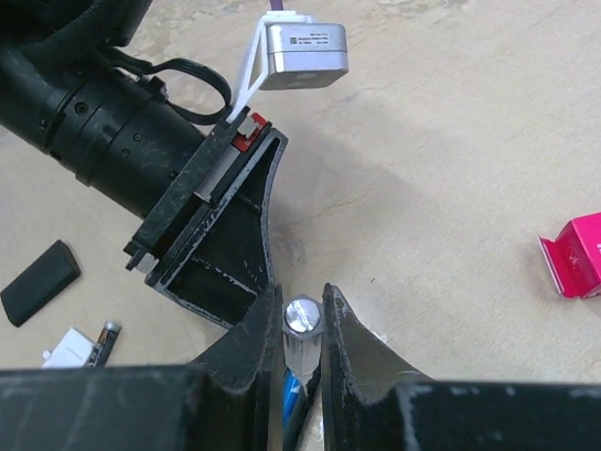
Q: camera to the surface at (x=170, y=41) distance pls
Use millimeters.
A: 442 millimeters
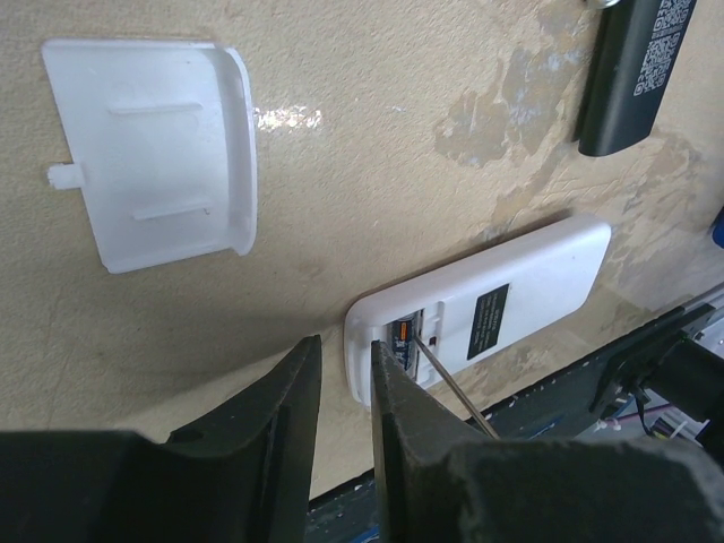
Q: camera to the surface at (x=182, y=326) distance pls
Use millimeters.
A: 123 millimeters
